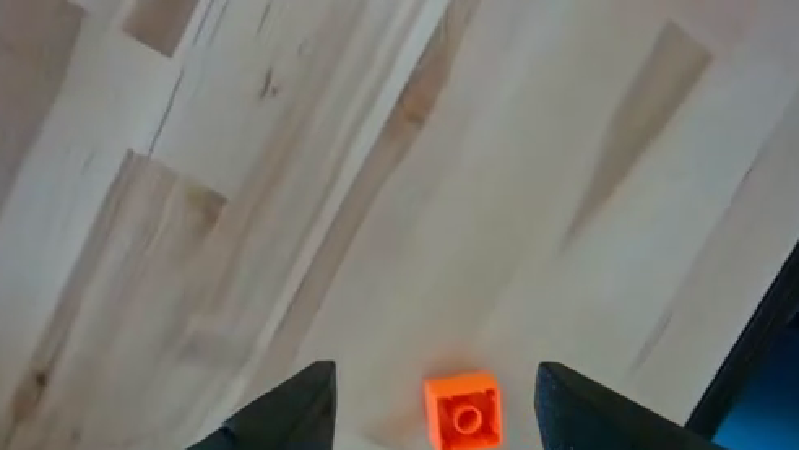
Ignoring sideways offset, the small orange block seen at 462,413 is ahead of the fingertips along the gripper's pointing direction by 12.7 cm.
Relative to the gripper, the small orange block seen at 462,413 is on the right.
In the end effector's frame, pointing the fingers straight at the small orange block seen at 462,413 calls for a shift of 2.1 cm right and 8.6 cm down.
